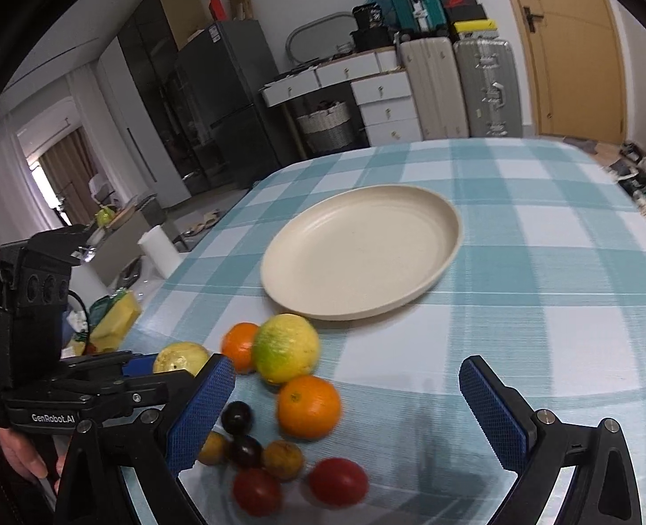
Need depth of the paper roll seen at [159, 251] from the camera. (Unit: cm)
60.3 centimeters
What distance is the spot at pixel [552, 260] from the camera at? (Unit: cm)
19.6 centimeters
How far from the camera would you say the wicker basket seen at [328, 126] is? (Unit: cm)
179.5 centimeters
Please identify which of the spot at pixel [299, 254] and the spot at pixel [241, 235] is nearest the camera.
The spot at pixel [299, 254]
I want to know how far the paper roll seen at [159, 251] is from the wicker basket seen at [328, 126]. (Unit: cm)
158.0 centimeters
